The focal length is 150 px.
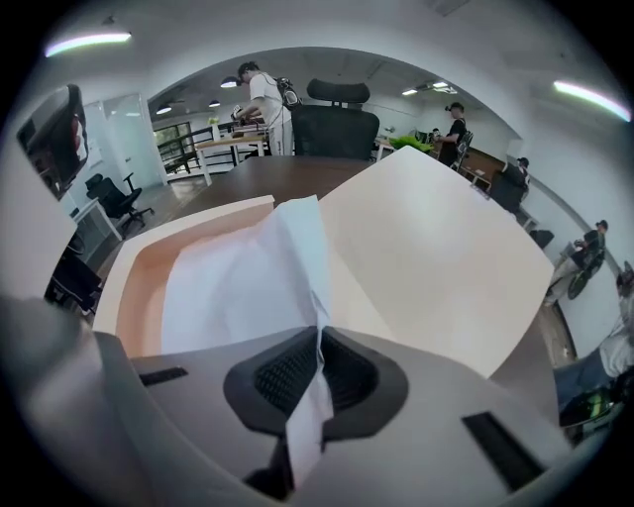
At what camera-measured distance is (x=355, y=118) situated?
66.9 cm

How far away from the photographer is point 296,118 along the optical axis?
669 millimetres

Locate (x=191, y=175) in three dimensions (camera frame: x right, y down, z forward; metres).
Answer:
(-2.848, -1.725, 2.457)

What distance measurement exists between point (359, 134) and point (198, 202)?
879mm

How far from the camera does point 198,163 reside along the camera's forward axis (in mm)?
2525

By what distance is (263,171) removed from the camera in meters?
0.45

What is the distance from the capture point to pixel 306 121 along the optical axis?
67.8 centimetres

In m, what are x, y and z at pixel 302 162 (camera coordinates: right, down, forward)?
(-0.071, -0.353, 0.525)

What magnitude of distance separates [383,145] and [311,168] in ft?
7.35

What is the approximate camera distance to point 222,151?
2243 millimetres

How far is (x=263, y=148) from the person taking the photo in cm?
141.8

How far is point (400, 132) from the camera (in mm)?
5047

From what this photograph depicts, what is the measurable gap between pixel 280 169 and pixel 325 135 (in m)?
0.50

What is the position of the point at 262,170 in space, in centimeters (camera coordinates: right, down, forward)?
(-20.2, -28.5, 45.4)

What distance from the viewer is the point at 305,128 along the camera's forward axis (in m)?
0.70
